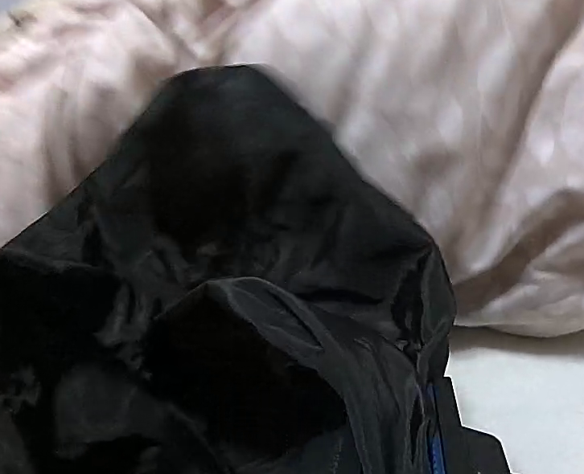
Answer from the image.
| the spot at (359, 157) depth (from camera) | 23.5 centimeters |
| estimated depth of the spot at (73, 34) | 40.3 centimeters |
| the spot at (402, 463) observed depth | 9.5 centimeters |
